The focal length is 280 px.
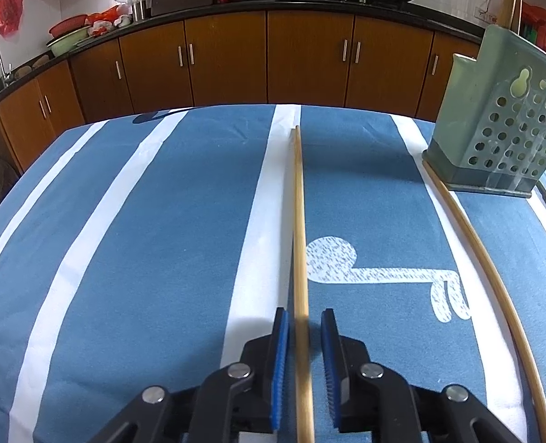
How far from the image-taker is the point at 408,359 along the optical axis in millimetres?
107

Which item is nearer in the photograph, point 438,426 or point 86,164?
point 438,426

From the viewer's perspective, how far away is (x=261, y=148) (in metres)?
0.235

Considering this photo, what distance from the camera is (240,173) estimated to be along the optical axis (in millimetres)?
210

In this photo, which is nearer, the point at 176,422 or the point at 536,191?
the point at 176,422

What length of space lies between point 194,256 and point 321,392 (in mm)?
100

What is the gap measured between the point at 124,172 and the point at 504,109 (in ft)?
1.025

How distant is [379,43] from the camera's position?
1.002 metres

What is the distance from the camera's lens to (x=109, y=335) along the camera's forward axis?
0.120 meters

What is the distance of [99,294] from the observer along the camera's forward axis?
0.453 ft

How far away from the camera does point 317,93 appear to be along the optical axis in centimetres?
123.3

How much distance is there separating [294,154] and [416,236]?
11.7 centimetres

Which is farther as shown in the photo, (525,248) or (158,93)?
(158,93)

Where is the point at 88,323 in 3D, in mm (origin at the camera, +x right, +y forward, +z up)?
(-106, 125, -53)

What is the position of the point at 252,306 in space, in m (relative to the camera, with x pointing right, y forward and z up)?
(-0.011, 0.133, -0.041)

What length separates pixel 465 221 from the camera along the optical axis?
0.166m

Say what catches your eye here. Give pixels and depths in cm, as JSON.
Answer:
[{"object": "bamboo chopstick", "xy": [300, 227], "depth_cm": 16.3}, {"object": "green perforated utensil holder", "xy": [504, 136], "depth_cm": 15.5}]

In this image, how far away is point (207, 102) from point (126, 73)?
499 millimetres
